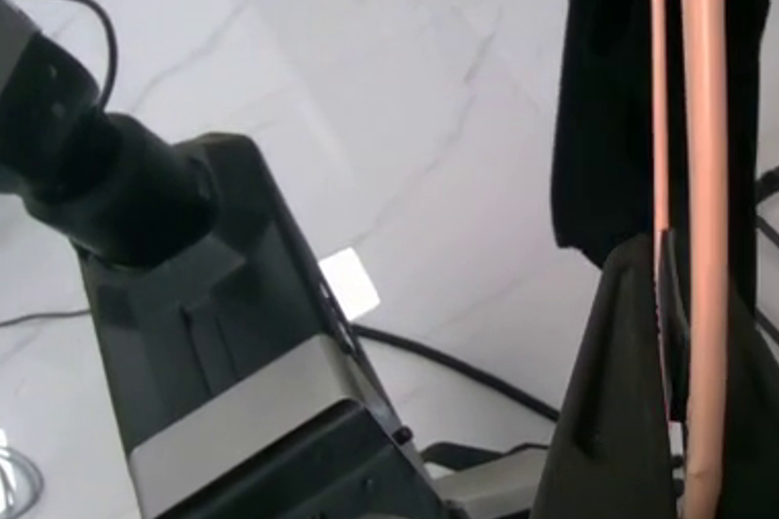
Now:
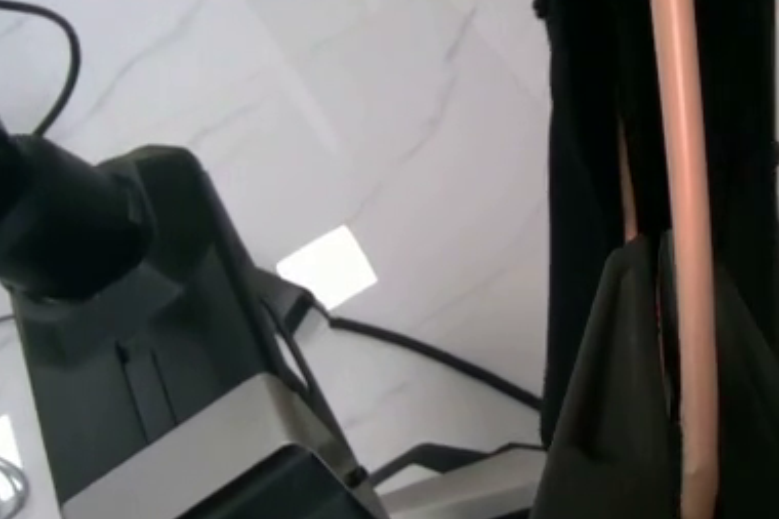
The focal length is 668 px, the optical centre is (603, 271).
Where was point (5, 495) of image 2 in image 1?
[19, 489]
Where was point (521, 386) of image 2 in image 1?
[533, 395]
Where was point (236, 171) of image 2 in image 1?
hidden
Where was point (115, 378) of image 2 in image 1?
[181, 339]
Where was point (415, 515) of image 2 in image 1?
hidden
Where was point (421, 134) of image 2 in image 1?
[439, 151]
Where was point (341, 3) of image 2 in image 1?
[365, 25]
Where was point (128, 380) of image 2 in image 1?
[192, 341]
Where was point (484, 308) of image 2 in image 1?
[497, 319]
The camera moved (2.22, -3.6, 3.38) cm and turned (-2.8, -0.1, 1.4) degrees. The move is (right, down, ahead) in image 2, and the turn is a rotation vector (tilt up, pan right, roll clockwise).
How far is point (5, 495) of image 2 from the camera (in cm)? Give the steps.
Match in image 1: (19, 489)
Lens distortion: too large to triangulate
Estimated depth ≈ 110.7 cm
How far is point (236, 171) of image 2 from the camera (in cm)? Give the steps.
Match in image 1: hidden, so can't triangulate
Estimated depth ≈ 138.5 cm
